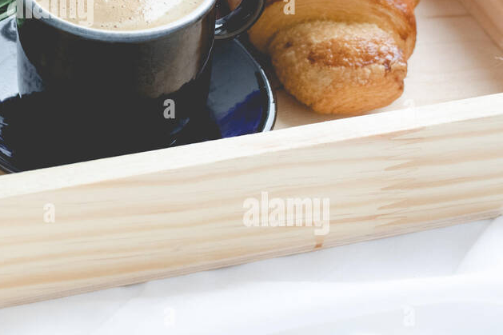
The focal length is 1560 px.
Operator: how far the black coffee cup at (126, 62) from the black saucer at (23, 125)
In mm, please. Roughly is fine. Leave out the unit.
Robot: 60
